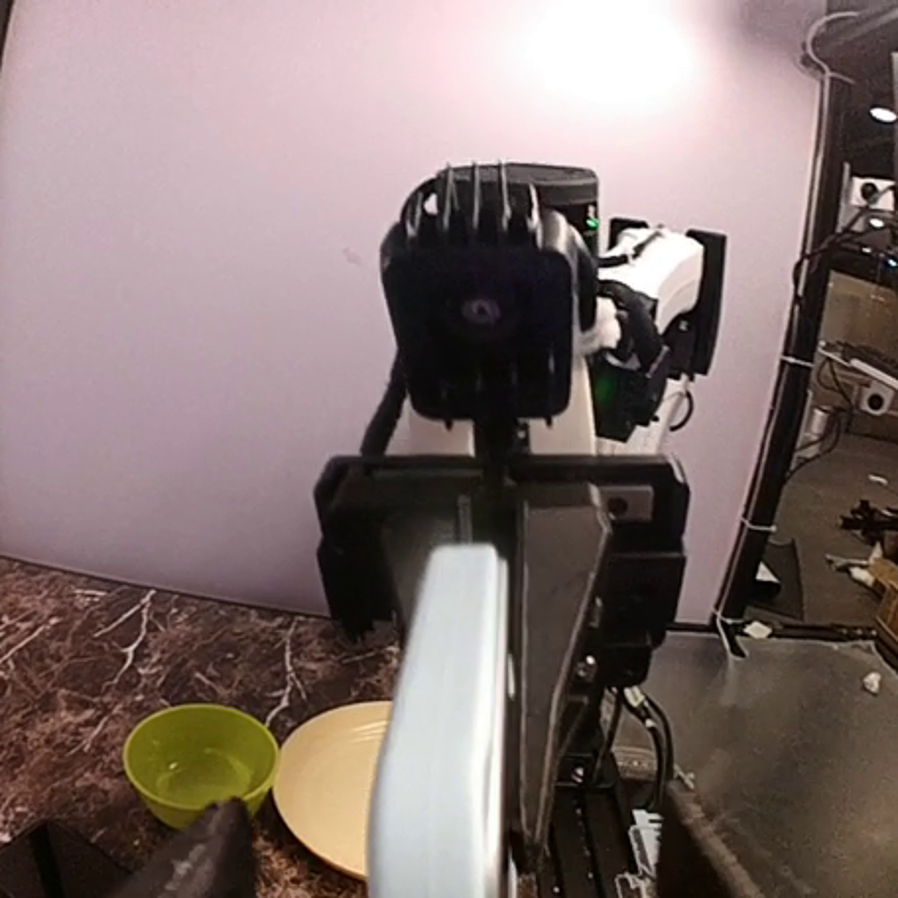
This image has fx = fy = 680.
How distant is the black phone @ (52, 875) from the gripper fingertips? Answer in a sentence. I'd put it at 404 millimeters.
